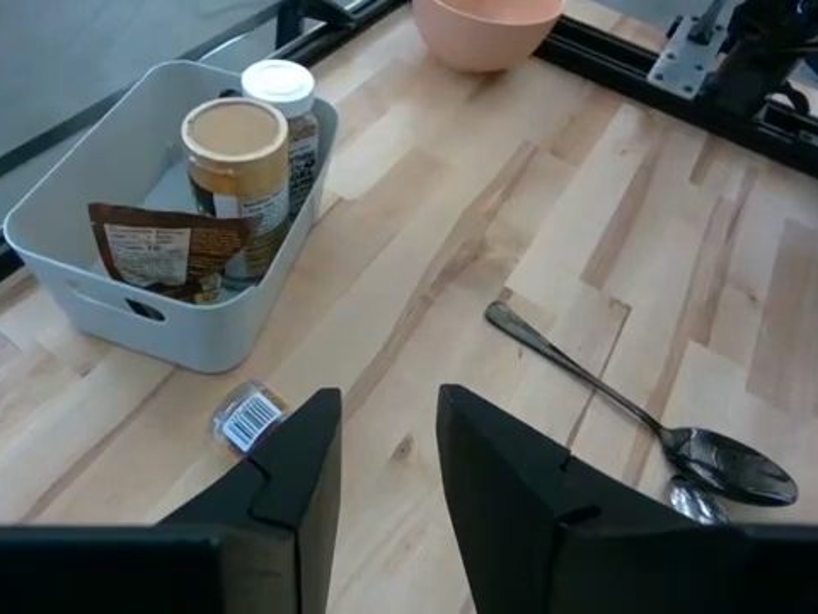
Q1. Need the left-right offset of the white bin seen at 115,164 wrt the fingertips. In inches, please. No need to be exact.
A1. left 6 inches

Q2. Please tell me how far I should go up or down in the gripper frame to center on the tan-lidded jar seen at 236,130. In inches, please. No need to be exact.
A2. up 2 inches

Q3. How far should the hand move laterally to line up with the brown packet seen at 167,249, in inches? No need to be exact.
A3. left 4 inches

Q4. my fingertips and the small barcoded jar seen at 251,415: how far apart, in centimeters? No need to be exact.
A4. approx. 19 centimeters

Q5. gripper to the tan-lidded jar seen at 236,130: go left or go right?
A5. left

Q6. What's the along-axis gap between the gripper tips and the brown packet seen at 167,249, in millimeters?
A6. approx. 181 millimeters

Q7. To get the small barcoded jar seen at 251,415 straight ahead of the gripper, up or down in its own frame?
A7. down

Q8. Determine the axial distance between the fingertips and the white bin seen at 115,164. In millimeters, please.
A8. approx. 281 millimeters

